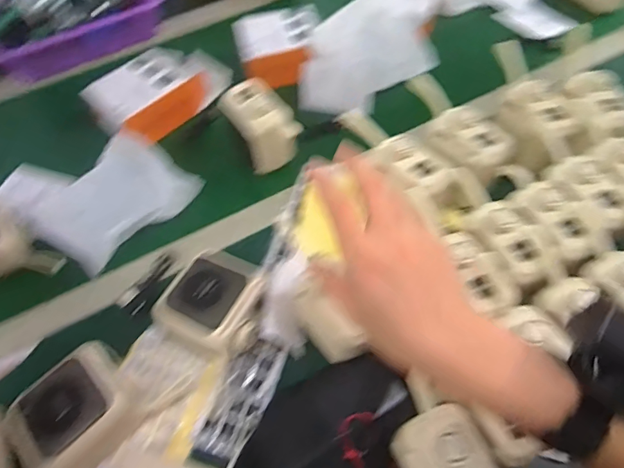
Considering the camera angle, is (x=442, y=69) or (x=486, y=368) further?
(x=442, y=69)

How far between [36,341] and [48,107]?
426mm

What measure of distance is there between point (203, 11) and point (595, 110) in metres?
0.664

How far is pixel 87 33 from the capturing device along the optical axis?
0.727 metres

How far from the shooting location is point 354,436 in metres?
0.376

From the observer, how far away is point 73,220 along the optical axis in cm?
54.0

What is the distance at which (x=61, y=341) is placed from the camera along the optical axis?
0.503 m

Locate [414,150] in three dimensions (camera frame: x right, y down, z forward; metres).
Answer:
(0.112, -0.091, 0.490)

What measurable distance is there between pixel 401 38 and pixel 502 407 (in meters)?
0.579

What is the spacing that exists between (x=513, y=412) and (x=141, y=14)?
784 mm

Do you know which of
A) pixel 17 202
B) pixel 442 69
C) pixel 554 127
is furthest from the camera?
pixel 442 69

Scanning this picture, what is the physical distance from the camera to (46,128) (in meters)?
0.749

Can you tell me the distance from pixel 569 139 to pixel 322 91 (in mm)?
327

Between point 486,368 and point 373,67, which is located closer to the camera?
point 486,368

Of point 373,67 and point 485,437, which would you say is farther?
point 373,67

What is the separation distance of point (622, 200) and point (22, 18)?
2.709 ft

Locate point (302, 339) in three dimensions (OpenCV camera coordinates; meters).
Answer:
(-0.010, 0.112, 0.478)

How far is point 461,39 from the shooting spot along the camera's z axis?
819 millimetres

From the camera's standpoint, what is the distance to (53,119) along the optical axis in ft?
2.451

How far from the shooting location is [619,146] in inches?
19.19

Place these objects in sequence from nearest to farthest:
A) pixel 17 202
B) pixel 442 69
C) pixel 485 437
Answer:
pixel 485 437 < pixel 17 202 < pixel 442 69

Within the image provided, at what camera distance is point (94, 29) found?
72.4 cm

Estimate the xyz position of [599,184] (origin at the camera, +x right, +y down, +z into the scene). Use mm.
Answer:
(296, -51, 463)
